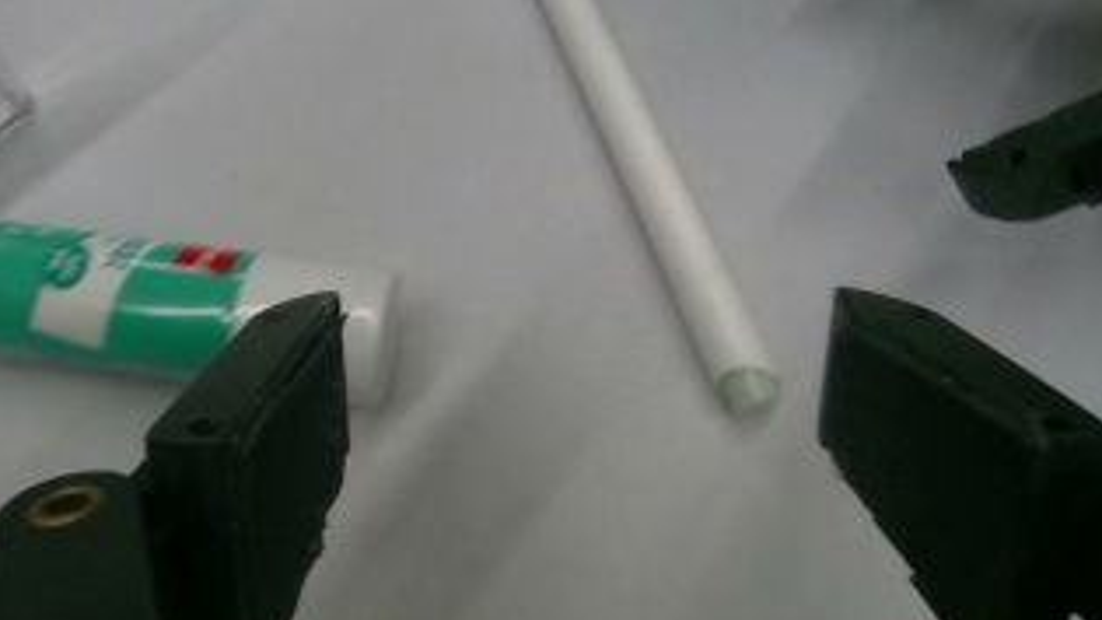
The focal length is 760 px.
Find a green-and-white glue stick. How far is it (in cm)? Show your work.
Location: (92, 299)
Edges: (99, 370), (117, 235)
Apparent span = sqrt((117 - 99)^2 + (370 - 235)^2) = 136 px
Actual span: about 2.4 cm
Distance = focal length * actual span / apparent span = 760 * 2.4 / 136 = 13.4 cm
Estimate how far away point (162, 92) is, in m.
0.18
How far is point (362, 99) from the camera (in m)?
0.19
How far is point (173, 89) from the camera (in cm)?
18.2
